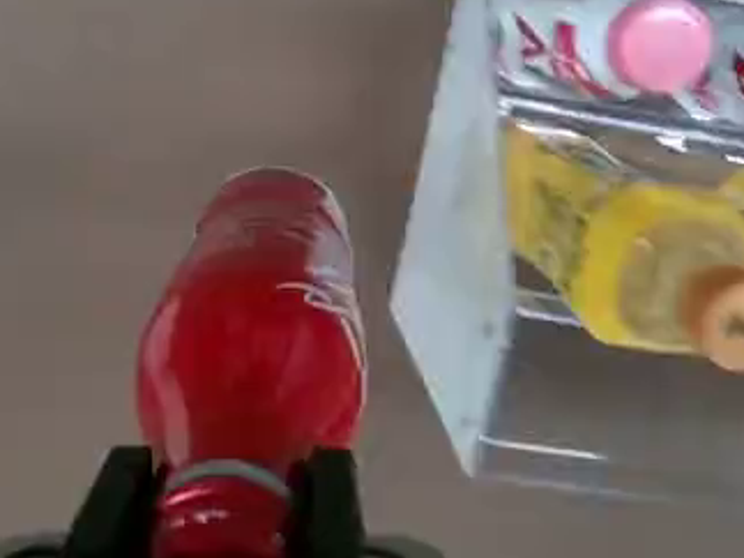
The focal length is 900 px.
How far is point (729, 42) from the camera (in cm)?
49.1
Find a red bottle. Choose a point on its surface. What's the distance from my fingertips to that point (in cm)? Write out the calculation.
Where the fingertips would meet: pixel (233, 494), depth ≈ 15.6 cm
Red bottle: pixel (254, 340), depth ≈ 18.1 cm
Ahead = object depth - fingertip depth = 18.1 - 15.6 = 2.5 cm
Right of the fingertips ≈ 0.3 cm
Down from the fingertips ≈ -2.3 cm
Straight-line distance = √(ahead² + right² + down²) = √(2.5² + 0.3² + (-2.3)²) = 3.4 cm
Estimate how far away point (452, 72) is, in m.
0.537
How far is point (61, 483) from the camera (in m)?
0.618
